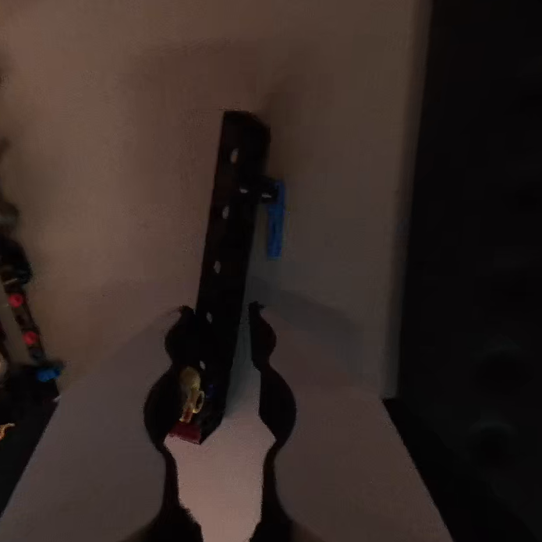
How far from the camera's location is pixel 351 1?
0.15 metres

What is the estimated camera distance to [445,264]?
5.25 inches

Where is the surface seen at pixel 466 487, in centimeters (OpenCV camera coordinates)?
(3.2, 3.6, 7.5)

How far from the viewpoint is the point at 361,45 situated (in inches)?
6.00

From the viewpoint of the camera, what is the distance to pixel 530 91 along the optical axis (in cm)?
12.5

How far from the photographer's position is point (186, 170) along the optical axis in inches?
6.59

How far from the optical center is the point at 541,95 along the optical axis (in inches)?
4.89

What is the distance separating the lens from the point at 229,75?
16.3 cm

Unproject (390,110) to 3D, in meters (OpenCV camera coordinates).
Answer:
(0.033, -0.044, 0.151)

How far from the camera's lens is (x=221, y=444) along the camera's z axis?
0.556ft

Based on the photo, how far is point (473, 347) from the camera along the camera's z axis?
12.9 centimetres
